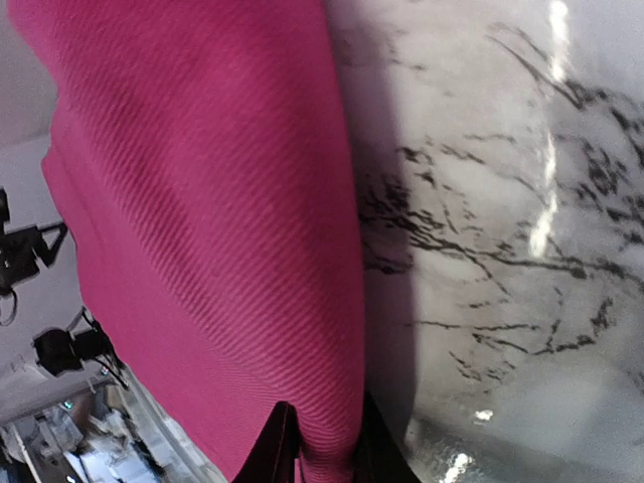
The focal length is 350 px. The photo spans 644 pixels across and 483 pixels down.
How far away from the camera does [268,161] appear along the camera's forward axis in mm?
61

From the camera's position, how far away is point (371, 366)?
8.8 cm

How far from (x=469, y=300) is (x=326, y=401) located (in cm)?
3.8

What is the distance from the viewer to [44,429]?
0.731 metres

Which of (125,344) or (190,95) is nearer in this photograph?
(190,95)

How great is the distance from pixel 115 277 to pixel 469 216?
25.1 cm

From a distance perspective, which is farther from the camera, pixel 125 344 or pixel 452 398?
pixel 125 344

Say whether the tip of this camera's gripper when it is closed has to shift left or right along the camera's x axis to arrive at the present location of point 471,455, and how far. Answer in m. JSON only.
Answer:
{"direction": "right", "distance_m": 0.039}

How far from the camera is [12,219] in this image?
55.1 centimetres

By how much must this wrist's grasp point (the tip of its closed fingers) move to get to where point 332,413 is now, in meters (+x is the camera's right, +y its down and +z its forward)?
(0.003, -0.012, -0.021)

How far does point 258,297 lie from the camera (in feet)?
0.222

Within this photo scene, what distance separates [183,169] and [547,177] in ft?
0.228

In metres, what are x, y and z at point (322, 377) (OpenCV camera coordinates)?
(0.002, 0.030, 0.071)

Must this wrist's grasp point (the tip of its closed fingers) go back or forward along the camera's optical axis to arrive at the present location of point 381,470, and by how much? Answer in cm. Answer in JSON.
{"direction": "back", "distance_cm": 3.4}

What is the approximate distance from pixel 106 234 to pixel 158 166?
0.613 feet

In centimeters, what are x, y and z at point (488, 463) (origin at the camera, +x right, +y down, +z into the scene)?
(4.4, 5.6, 6.7)

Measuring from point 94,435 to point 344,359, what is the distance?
1.693 meters

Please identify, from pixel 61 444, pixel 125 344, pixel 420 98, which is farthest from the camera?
pixel 61 444

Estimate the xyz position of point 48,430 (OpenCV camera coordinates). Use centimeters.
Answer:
(-81.8, 59.0, 73.8)

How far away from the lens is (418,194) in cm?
6.7

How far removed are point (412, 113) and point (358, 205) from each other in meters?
0.025

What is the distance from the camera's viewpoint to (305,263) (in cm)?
6.5

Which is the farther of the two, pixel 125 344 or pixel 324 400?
pixel 125 344

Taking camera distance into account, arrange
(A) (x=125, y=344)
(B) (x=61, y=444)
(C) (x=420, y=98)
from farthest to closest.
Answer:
(B) (x=61, y=444) → (A) (x=125, y=344) → (C) (x=420, y=98)

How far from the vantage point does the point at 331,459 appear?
7.7 cm

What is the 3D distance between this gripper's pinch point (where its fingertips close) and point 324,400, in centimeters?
2.7

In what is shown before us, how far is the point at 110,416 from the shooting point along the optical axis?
4.069 feet
